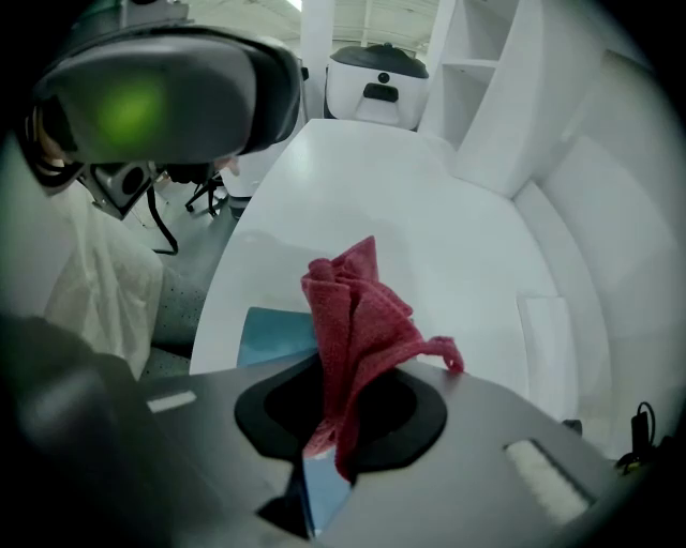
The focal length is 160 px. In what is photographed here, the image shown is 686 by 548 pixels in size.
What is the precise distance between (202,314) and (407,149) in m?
0.49

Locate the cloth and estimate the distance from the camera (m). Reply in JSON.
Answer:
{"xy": [358, 321], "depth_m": 0.088}

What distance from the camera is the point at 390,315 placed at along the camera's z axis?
0.09m

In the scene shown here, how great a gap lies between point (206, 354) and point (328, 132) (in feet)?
1.64

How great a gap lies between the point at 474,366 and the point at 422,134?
0.64 meters

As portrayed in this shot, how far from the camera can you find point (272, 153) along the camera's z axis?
0.72 metres

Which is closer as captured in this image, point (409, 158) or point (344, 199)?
point (344, 199)

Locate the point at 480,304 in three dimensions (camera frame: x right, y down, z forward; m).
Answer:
(0.157, 0.042, 0.156)

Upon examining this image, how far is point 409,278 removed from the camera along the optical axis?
162 millimetres

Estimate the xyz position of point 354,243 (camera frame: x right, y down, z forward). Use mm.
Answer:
(9, -28, 175)

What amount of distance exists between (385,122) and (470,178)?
666 millimetres

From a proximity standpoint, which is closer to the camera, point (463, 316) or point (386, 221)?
point (463, 316)

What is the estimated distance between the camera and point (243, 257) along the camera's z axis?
15.5 cm

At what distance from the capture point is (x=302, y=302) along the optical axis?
0.14 metres

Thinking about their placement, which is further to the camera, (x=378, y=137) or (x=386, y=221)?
(x=378, y=137)

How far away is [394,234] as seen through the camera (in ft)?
0.62

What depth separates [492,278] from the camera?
0.17 metres

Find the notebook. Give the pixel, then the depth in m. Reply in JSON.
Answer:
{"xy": [272, 335], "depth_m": 0.120}

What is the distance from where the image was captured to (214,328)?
0.12 meters
